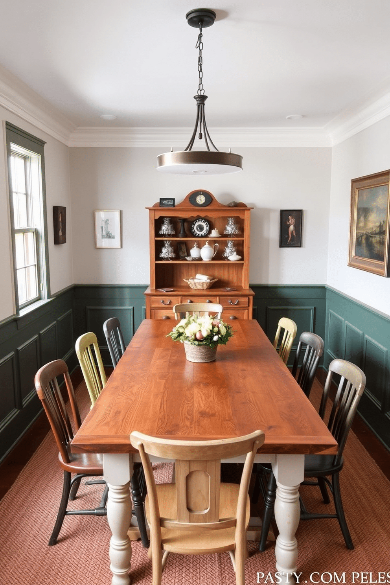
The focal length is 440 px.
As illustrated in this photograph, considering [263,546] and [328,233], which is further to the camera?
[328,233]

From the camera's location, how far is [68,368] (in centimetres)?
510

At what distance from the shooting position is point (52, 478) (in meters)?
3.04

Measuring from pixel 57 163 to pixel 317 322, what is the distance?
3.45 meters

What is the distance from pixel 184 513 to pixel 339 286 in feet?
11.9

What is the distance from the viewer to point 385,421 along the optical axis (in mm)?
3490

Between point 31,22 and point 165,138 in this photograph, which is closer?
point 31,22

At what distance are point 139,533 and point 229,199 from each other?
3.68 metres

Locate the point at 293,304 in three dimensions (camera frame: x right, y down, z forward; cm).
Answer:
(118, 14, 529)

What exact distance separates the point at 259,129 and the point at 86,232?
2298 mm

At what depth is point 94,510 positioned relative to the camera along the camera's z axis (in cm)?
245

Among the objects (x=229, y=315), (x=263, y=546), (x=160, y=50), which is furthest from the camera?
(x=229, y=315)

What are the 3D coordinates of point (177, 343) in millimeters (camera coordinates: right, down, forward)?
(-134, 379, 3326)

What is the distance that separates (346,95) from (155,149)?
2193 millimetres

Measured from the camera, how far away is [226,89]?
354 cm

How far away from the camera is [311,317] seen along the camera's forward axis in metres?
5.30

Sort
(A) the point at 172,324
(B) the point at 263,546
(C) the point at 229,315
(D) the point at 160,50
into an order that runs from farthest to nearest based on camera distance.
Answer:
(C) the point at 229,315 > (A) the point at 172,324 > (D) the point at 160,50 > (B) the point at 263,546

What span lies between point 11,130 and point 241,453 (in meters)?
3.01

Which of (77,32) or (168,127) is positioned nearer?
(77,32)

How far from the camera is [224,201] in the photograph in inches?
201

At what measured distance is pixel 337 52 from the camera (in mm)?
2775

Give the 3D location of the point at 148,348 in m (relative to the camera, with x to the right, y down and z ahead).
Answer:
(-0.33, 0.40, 3.16)

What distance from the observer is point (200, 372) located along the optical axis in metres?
2.66
